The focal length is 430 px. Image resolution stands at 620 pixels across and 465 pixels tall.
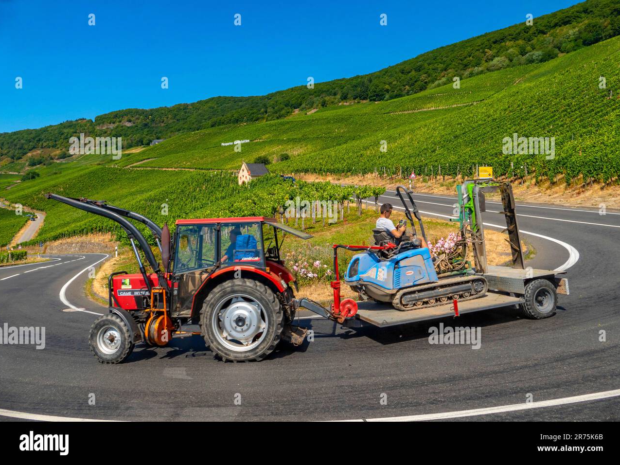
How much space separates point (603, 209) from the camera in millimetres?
23002

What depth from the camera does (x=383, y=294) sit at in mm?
8449

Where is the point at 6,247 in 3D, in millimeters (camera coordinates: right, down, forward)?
(-40994, 2002, 58054)

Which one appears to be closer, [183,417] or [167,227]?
[183,417]

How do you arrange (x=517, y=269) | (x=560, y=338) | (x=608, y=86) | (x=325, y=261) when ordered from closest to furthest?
(x=560, y=338)
(x=517, y=269)
(x=325, y=261)
(x=608, y=86)

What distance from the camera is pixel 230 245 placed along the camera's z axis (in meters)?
7.62

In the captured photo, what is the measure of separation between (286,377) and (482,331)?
3930 millimetres

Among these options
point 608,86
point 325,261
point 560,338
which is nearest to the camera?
point 560,338

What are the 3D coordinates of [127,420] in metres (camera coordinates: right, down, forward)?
(-2.29, 2.35, 5.39)

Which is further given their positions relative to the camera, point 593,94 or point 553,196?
point 593,94

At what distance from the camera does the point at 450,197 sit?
37715mm

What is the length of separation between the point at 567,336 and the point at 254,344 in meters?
5.34

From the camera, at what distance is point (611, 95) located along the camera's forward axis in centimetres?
4566

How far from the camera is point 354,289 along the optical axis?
30.3ft

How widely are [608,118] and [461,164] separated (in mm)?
13440

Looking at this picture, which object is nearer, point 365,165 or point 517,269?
point 517,269

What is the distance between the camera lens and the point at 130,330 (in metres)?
7.38

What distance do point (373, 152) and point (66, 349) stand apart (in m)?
66.7

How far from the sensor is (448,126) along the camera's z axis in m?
68.3

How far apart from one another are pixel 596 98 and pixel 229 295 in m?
54.0

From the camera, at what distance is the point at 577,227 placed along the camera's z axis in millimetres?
19201

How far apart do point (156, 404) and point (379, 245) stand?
16.4 ft

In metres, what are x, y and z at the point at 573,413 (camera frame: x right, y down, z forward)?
(3.00, 2.06, 4.87)
